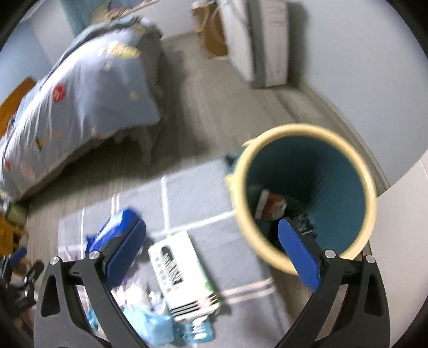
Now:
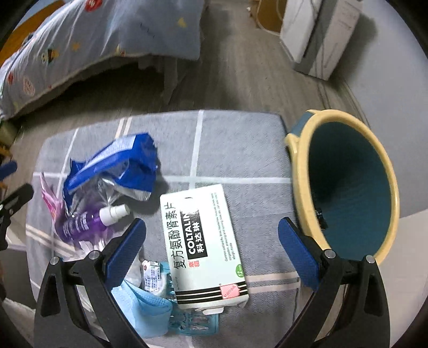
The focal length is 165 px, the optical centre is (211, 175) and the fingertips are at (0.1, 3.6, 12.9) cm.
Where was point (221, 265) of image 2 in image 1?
[193, 284]
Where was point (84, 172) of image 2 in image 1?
[97, 243]
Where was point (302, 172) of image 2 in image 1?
[239, 204]
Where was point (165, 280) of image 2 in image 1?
[165, 304]
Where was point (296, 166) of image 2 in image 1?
[234, 199]
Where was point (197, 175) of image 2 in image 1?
[171, 227]
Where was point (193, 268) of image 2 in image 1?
[176, 291]
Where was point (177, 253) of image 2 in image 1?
[165, 283]
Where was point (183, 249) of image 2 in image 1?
[168, 279]
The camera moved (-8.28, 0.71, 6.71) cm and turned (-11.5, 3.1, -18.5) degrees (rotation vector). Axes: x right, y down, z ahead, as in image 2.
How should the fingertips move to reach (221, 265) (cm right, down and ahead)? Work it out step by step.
In image 1: (193, 284)
Lens distortion: too large to triangulate
Depth by eye ≈ 14.0 cm
Right of the camera ≈ 1.0 cm
Down from the camera ≈ 8.6 cm
Offset = (right, down, depth) − fingertips = (1.0, 8.6, 14.0) − (0.1, 3.6, 12.9) = (0.9, 5.0, 1.1) cm
Between the fingers? no
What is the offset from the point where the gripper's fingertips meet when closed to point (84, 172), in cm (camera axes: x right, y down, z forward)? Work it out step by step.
In image 1: (97, 243)
Lens distortion: too large to triangulate
Depth by eye ≈ 15.9 cm
Right of the camera ≈ -15.6 cm
Down from the camera ≈ -0.3 cm
Offset = (right, down, depth) − fingertips = (-15.6, -0.3, 15.9) − (0.1, 3.6, 12.9) = (-15.7, -3.9, 3.0) cm
Between the fingers? no
